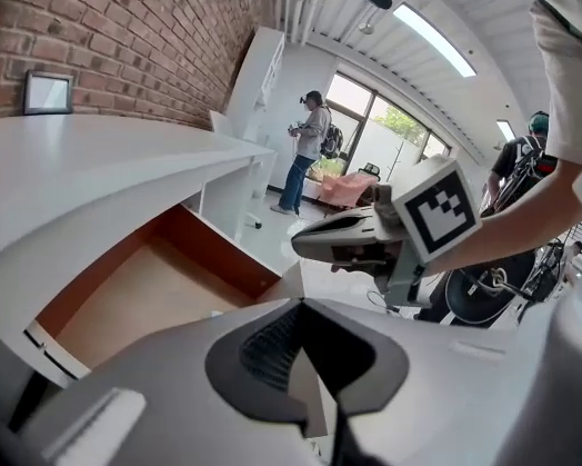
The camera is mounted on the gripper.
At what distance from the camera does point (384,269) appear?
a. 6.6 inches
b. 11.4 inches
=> a.
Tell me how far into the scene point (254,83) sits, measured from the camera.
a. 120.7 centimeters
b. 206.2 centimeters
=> a.
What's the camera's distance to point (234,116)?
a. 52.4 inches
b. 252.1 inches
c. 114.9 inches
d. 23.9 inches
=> a.
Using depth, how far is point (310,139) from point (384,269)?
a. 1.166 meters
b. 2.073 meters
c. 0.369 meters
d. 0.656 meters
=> b.
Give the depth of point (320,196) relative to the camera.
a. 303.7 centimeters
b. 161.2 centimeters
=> a.
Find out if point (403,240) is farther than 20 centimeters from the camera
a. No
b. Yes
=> a.
